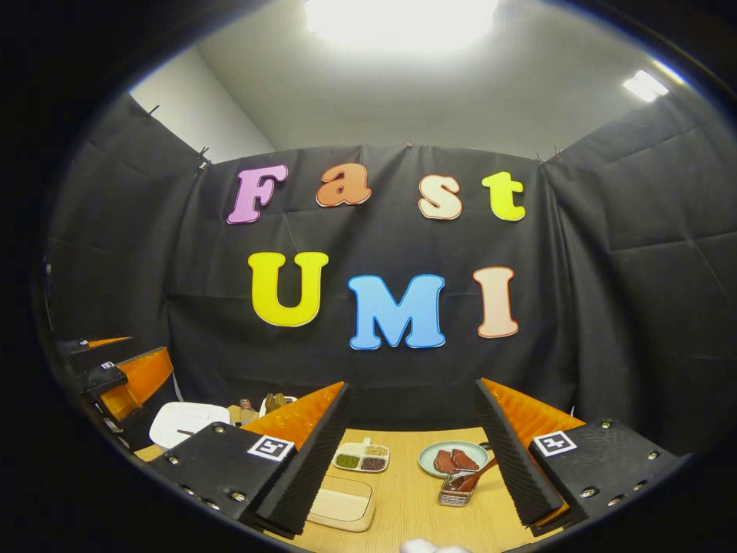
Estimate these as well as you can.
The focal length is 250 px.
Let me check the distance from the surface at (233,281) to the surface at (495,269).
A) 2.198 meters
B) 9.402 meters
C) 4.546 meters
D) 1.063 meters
D) 1.063 meters
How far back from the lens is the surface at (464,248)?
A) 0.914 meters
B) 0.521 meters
A) 0.914 meters
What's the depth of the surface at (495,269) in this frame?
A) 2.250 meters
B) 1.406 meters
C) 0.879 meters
C) 0.879 meters
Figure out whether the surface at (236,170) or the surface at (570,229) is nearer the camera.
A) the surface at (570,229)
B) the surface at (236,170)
A) the surface at (570,229)
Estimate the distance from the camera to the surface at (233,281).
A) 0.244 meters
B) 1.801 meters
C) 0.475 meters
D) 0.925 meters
D) 0.925 meters
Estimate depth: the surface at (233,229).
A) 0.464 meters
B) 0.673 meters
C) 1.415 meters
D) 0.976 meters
D) 0.976 meters
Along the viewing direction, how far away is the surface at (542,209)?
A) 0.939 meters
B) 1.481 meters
A) 0.939 meters
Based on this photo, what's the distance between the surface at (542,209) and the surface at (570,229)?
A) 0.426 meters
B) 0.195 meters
B) 0.195 meters
